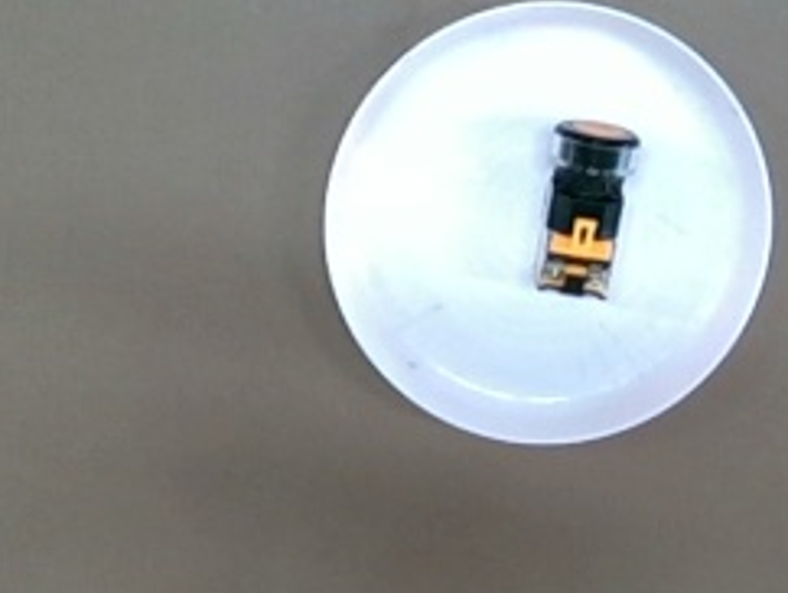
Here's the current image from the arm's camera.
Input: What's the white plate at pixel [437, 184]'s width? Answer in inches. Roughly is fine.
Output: 7 inches.
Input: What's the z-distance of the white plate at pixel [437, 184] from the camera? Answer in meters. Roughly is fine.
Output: 0.54 meters.
